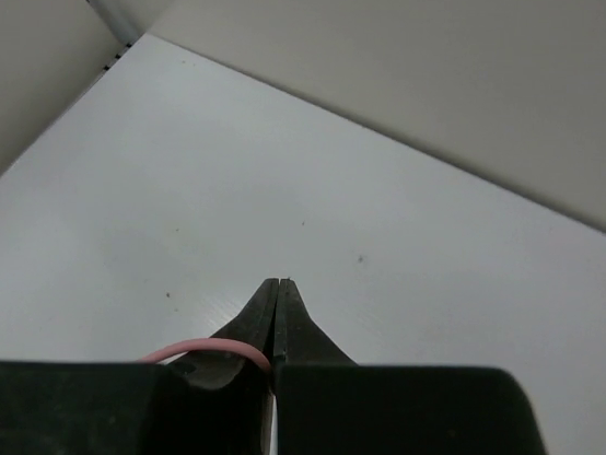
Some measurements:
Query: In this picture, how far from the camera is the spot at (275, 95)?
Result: 595mm
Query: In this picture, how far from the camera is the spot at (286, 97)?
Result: 588mm
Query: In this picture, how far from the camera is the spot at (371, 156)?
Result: 507mm
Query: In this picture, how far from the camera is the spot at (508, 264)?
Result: 410mm
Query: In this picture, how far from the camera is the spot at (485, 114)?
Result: 383mm
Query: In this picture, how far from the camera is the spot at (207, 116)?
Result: 613mm
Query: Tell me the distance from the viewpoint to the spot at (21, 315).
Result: 545mm
